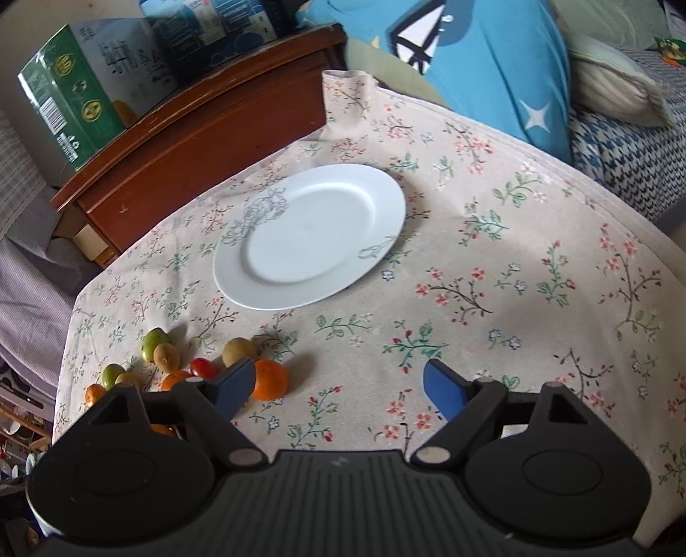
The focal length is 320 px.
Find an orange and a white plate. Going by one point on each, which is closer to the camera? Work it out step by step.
Orange: at (269, 379), depth ≈ 21.0 cm
White plate: at (309, 236), depth ≈ 31.6 cm
Depths: 21.0 < 31.6
Closer to the camera: orange
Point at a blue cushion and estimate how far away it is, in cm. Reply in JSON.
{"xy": [493, 64], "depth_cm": 15.4}
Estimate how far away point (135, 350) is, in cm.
31.0
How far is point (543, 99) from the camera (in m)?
0.155
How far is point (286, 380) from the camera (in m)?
0.217
